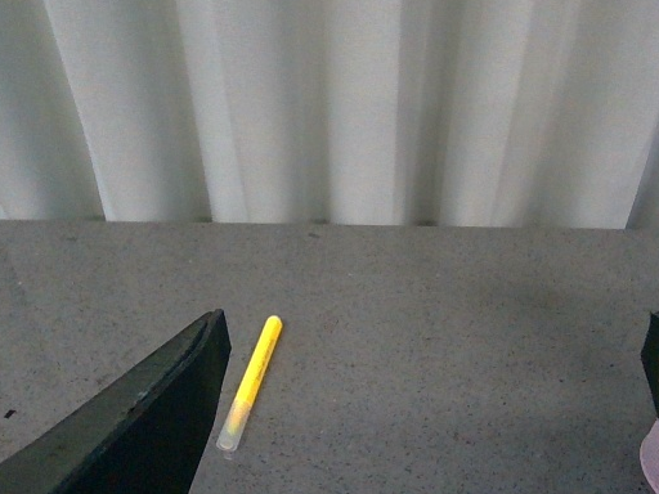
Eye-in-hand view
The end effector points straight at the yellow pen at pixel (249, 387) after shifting twelve centimetres left and twenty-five centimetres down.
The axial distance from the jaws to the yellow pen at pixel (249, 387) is twenty-one centimetres.
